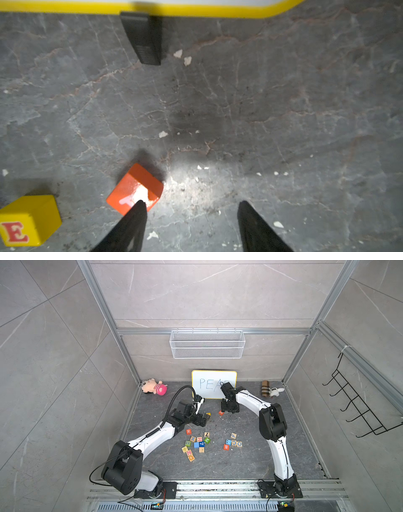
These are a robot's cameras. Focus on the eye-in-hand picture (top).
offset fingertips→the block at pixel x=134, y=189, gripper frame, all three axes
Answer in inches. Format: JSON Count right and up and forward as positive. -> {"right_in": -1.7, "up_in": 0.2, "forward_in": 0.3}
